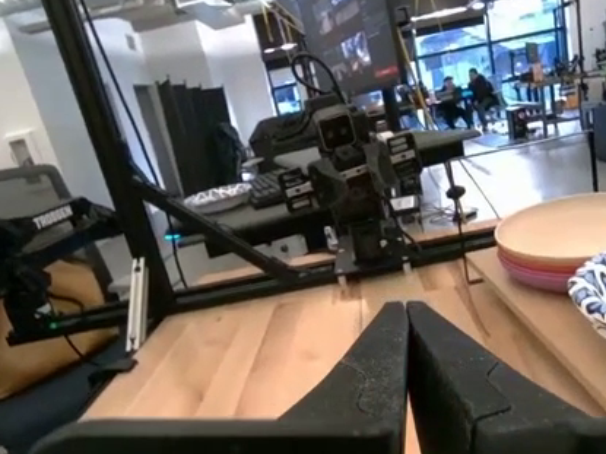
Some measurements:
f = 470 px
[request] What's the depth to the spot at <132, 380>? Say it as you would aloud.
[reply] sixty-three centimetres
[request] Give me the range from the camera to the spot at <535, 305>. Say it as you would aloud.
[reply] forty-six centimetres
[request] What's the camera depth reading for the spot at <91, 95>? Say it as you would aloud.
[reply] seventy-five centimetres
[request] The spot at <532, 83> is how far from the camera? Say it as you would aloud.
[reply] five hundred four centimetres
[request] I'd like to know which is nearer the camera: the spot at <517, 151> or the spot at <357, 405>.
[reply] the spot at <357, 405>
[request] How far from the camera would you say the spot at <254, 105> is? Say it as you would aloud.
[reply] five hundred seventy-eight centimetres
